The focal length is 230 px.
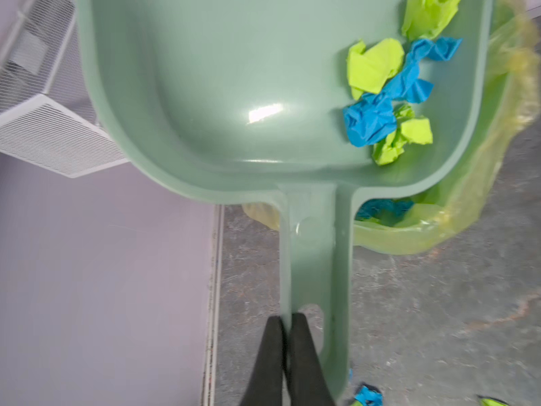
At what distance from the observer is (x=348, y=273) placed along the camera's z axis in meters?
0.09

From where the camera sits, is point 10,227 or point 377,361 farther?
point 377,361

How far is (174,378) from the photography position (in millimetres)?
468

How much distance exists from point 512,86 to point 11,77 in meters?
0.51

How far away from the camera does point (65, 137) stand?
251mm

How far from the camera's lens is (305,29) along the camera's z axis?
0.345 feet

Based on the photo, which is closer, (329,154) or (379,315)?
(329,154)

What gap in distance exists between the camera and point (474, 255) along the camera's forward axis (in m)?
0.33

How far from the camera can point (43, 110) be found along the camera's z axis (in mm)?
217

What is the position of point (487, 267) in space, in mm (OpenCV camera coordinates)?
(314, 88, 316)

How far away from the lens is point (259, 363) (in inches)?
2.81

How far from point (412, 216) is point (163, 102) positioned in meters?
0.16

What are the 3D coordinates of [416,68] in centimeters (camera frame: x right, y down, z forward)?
(7.5, -6.4, 11.1)

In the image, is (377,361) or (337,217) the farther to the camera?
(377,361)

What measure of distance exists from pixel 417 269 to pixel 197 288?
1.504 ft

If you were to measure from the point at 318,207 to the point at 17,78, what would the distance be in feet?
1.37

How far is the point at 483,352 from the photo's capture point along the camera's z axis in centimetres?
29.5

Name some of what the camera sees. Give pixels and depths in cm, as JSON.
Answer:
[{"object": "pale green dustpan", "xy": [234, 88], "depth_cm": 10.4}]
